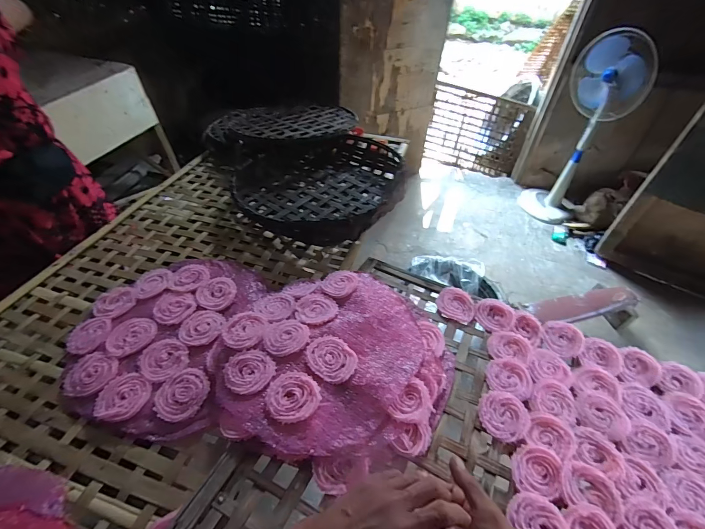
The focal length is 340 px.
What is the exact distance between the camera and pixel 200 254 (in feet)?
2.452

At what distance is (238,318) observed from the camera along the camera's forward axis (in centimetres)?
60.2

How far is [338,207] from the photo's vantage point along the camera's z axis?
864 millimetres

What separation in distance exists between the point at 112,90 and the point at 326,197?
1077 mm

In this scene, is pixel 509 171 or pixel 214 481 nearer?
pixel 214 481

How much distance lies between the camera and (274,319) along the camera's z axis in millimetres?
597

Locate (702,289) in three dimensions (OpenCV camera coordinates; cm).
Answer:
(167.9, 12.0, 161.7)

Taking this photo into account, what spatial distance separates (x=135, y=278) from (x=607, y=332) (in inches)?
77.42

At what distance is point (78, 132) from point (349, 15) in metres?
1.226

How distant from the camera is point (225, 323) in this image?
23.93 inches

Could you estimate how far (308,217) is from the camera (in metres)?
0.841

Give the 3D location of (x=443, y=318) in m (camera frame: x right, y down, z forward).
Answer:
(0.177, 0.104, 0.656)

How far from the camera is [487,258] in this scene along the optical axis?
1.974 m

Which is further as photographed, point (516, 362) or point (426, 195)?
point (426, 195)

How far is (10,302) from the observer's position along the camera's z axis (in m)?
0.656

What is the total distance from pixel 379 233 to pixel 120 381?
5.302 ft

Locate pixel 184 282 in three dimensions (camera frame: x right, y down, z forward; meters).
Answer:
(-0.335, 0.037, 0.673)

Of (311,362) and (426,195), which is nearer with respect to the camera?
(311,362)

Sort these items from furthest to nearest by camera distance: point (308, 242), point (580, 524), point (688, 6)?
point (688, 6) → point (308, 242) → point (580, 524)

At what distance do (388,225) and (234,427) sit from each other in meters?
1.692

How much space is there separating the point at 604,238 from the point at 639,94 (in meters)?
0.709

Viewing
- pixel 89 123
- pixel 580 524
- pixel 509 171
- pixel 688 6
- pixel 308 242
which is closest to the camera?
pixel 580 524

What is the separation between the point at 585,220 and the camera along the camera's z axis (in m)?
2.071
